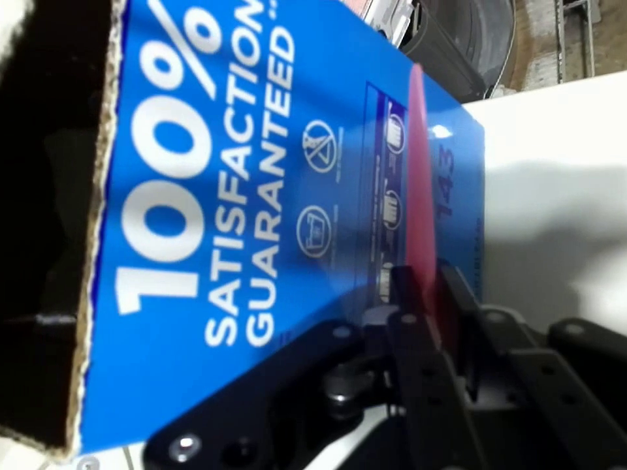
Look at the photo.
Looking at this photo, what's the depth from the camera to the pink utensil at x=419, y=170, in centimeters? 17.1 centimeters
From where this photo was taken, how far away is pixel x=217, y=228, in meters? 0.140 meters
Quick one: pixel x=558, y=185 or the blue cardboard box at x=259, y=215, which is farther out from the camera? Pixel x=558, y=185
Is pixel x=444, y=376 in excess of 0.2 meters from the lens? Nope
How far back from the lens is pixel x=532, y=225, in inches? 11.4 inches
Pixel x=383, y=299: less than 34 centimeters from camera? Yep
